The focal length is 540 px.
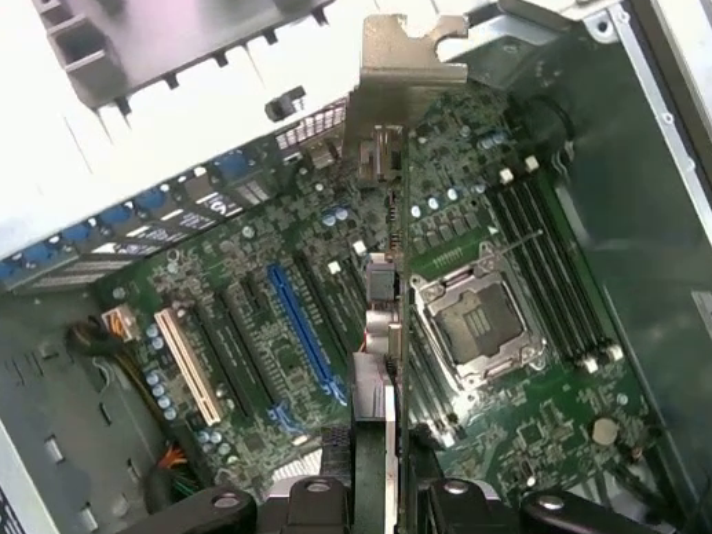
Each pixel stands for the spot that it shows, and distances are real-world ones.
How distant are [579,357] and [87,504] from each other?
32.4cm

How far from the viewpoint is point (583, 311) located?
39.6cm

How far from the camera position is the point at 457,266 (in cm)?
39.0

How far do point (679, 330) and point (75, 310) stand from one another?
0.371 meters

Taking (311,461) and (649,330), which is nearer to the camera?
(649,330)

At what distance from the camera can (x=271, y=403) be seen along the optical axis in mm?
375

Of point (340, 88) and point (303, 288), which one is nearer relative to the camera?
point (340, 88)

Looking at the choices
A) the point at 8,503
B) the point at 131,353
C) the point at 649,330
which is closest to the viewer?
the point at 8,503

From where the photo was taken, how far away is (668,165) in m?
0.254

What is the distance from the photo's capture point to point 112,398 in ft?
1.112

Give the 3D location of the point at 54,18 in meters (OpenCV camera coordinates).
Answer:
(-0.209, -0.172, 0.373)

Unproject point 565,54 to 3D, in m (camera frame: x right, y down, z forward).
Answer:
(0.112, -0.114, 0.291)

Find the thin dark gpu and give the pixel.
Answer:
[387, 313]

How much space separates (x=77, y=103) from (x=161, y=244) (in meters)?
0.133

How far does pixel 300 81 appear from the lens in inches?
9.30

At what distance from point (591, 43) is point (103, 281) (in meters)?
0.333

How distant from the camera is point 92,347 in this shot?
1.036 ft

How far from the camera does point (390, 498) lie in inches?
4.97
